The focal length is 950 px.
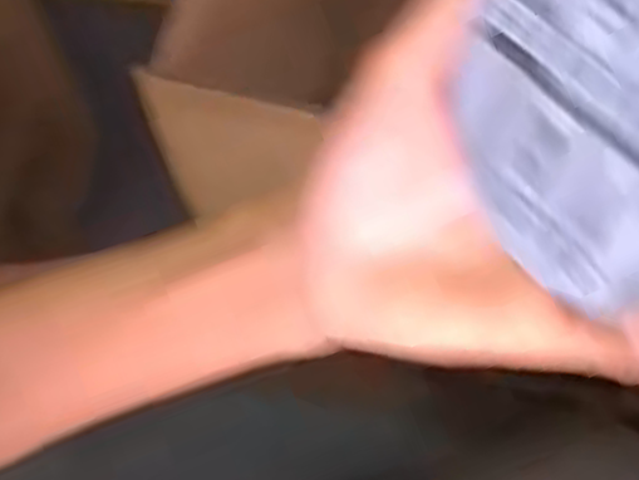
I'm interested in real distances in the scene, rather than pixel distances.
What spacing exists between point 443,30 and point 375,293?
82mm

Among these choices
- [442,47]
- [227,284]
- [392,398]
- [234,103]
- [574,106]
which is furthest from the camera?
[392,398]

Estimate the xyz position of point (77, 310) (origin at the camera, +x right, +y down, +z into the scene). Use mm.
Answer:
(-81, 24, 338)

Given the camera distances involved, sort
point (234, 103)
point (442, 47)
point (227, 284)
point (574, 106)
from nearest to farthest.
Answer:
point (574, 106) < point (442, 47) < point (227, 284) < point (234, 103)

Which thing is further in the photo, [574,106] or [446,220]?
[446,220]

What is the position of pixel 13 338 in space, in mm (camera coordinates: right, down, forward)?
(-102, 33, 341)

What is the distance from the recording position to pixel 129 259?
341mm

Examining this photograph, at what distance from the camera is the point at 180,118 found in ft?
1.804

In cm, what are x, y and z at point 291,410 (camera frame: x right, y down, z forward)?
(-2.8, 18.7, 106.8)

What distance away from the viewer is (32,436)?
13.92 inches

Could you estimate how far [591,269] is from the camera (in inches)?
9.36

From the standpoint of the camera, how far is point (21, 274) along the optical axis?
351mm

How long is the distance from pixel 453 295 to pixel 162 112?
30.7 centimetres

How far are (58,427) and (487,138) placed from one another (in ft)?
0.622

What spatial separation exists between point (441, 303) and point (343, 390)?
0.789 metres

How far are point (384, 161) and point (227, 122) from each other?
0.885 ft

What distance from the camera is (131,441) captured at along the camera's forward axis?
1.079m

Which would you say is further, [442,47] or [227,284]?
[227,284]

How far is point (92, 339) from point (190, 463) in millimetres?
769

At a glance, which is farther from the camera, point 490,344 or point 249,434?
point 249,434

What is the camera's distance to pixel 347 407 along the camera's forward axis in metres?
1.058

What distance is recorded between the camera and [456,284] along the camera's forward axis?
283 millimetres

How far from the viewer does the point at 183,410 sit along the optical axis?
108.9 centimetres
